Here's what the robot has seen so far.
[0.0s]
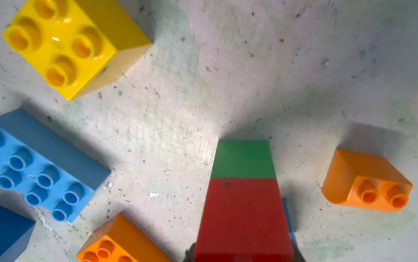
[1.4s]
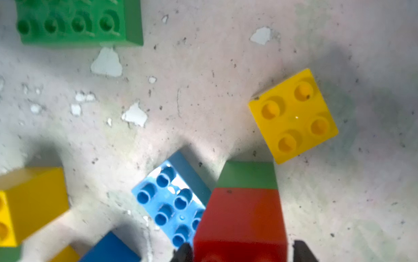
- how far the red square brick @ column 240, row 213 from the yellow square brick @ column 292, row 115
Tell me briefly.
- Somewhere around 4.6 centimetres.
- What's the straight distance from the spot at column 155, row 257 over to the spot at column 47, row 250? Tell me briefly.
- Close to 8.6 centimetres.
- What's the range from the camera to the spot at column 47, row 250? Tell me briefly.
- The depth is 19.6 centimetres.
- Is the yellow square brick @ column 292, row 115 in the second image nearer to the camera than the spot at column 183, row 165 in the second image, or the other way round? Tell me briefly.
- Pretty sure it's the yellow square brick @ column 292, row 115 in the second image.
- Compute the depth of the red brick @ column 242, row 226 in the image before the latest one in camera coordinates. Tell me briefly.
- 7.9 centimetres or so.
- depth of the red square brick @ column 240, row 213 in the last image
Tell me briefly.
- 9.1 centimetres from the camera.
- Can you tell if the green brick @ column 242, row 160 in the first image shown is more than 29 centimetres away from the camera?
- no
